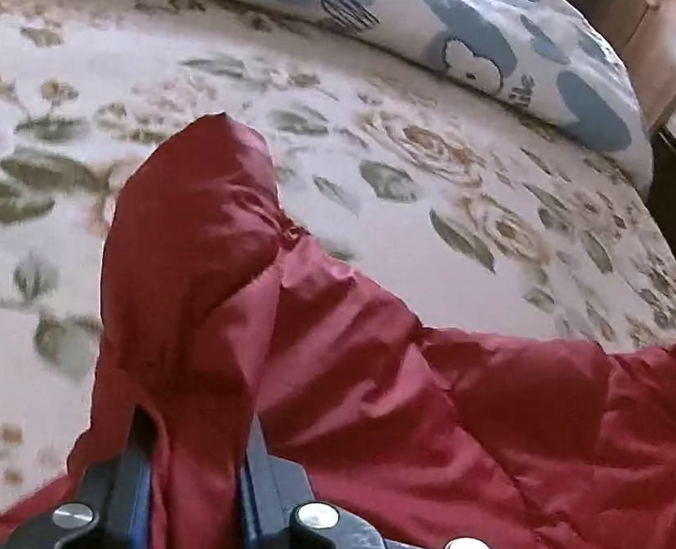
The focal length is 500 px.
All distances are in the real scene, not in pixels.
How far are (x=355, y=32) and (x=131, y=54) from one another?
41.4 centimetres

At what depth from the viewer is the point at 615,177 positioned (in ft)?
3.379

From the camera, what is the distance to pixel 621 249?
2.593 feet

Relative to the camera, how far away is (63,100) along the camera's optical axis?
393 millimetres

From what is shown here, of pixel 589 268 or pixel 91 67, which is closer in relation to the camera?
pixel 91 67

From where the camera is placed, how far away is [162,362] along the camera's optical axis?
99mm

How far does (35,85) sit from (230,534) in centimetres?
46.5

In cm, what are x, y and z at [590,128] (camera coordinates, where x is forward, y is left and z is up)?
(102.2, -60.3, 32.4)

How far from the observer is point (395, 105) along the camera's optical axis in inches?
27.03

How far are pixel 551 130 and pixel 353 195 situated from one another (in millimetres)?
754

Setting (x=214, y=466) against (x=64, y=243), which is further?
(x=64, y=243)

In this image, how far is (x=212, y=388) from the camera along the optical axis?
0.317ft

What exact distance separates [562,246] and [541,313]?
18.1 centimetres

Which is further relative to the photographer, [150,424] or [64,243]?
[64,243]

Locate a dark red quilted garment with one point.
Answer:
[419, 408]

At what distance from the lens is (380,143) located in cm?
58.4

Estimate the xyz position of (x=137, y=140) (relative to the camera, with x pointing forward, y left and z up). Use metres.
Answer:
(0.402, 0.170, 0.120)

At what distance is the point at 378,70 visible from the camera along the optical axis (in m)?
0.752
